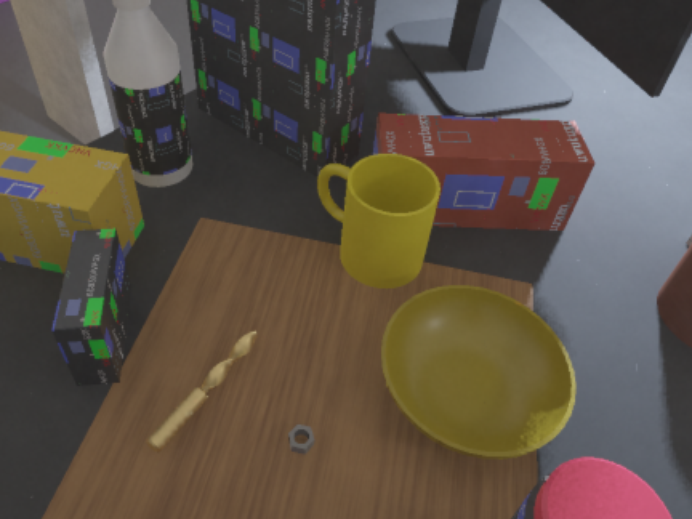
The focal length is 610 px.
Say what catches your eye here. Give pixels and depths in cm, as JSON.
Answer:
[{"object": "bowl", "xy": [478, 372], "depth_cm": 48.0}, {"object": "box", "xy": [23, 194], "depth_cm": 45.2}]

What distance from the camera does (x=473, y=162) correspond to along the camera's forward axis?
52.4cm

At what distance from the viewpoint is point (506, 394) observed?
470 millimetres

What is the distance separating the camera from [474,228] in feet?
1.925

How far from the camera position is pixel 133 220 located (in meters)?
0.530

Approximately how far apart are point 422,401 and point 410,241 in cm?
12.1

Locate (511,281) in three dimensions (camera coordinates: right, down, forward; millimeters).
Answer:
(144, 17, 547)

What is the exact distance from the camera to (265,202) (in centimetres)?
58.8

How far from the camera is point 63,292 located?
16.32 inches

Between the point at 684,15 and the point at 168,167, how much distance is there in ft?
1.498

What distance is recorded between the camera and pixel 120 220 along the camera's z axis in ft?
1.657

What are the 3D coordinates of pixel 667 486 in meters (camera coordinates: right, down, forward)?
(0.216, 0.151, 0.440)

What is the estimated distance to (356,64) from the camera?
1.783ft

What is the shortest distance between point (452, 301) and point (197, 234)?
23.4 cm
